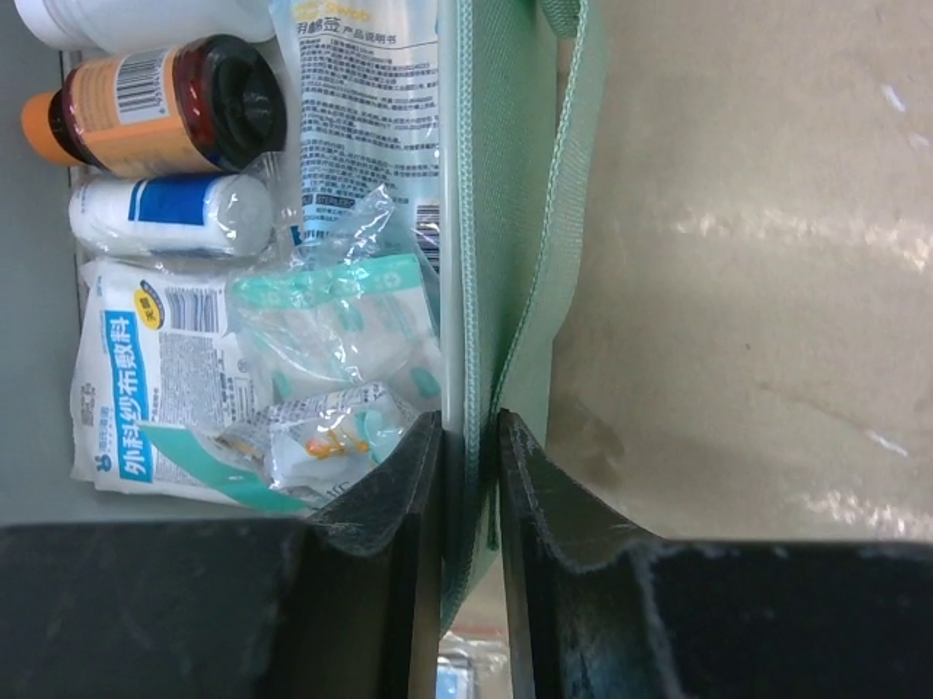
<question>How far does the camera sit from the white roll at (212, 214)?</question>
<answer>about 19.4 cm</answer>
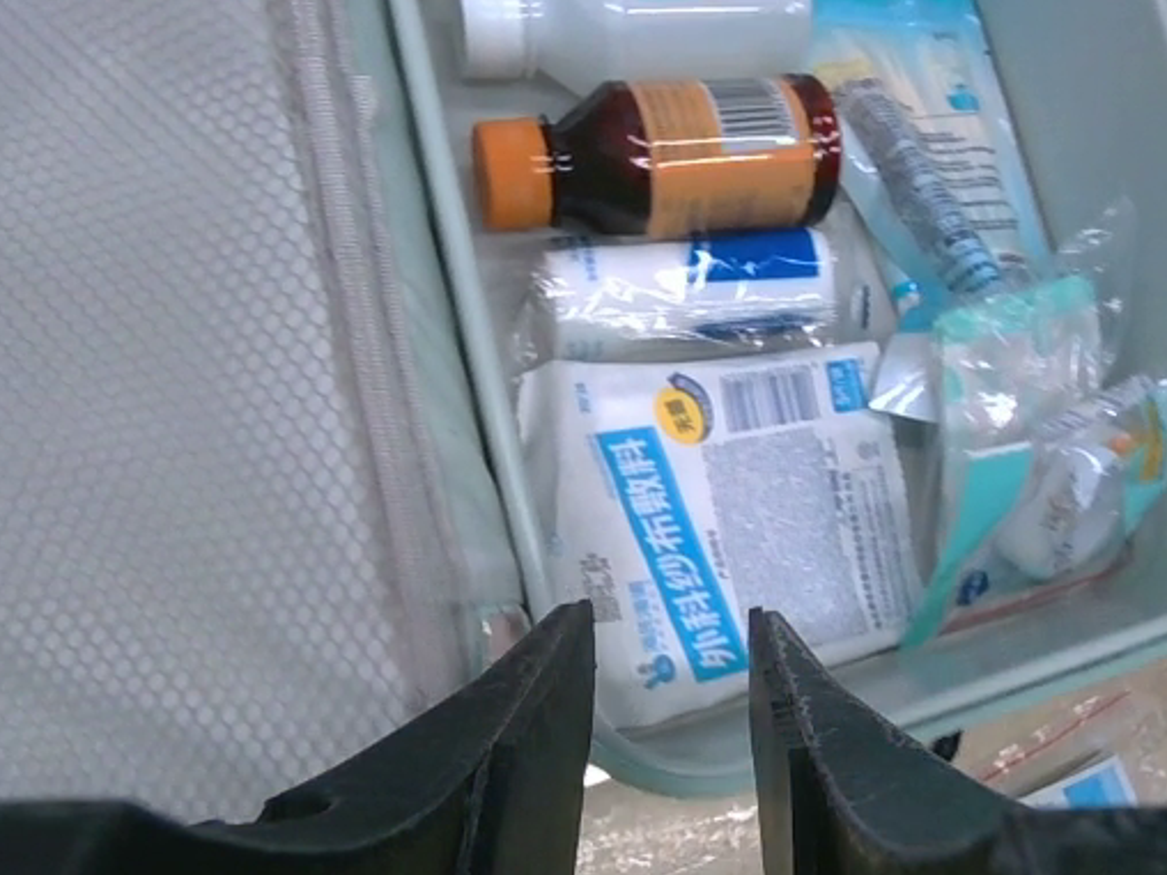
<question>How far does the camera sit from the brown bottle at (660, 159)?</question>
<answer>about 23.6 cm</answer>
